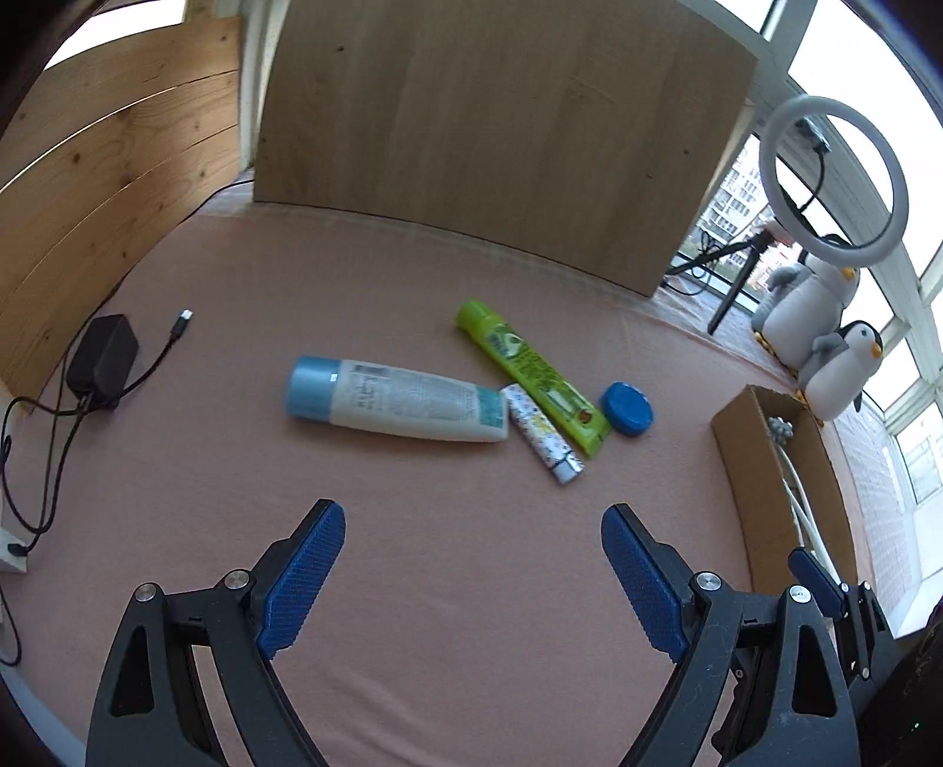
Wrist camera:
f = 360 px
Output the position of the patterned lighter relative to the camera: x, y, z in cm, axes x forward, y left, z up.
(24.8, -4.8, -2.2)
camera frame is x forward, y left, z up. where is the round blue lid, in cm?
(28.3, -12.8, -0.6)
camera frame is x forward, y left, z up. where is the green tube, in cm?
(27.7, -4.7, 2.3)
